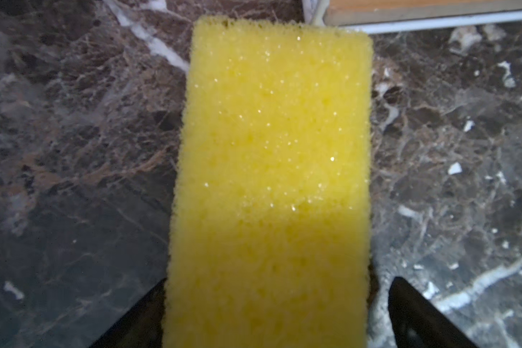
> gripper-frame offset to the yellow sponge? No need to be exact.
left 1cm / up 8cm / forward 2cm
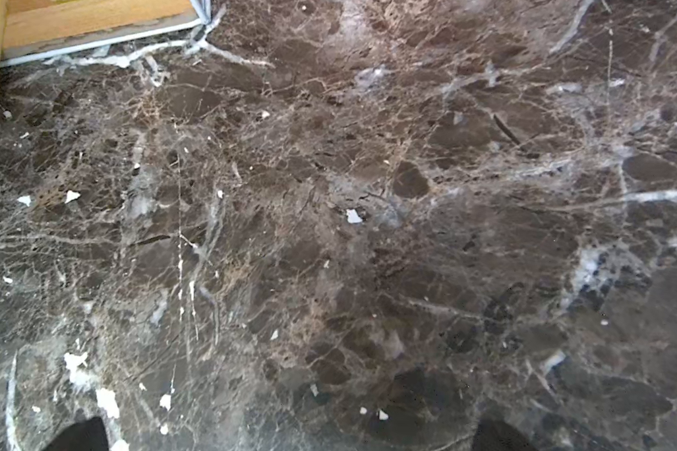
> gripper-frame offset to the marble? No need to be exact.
right 11cm / up 1cm / forward 13cm
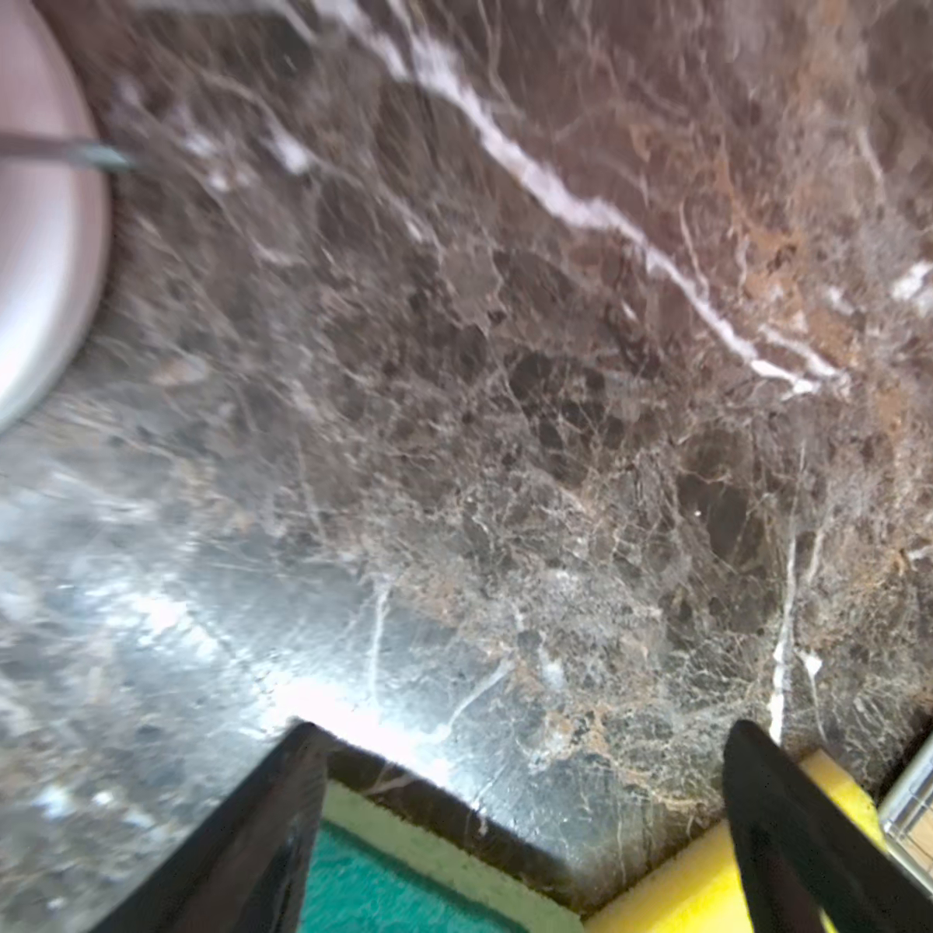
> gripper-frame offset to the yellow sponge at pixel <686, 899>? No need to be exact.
right 6cm / down 11cm / forward 3cm
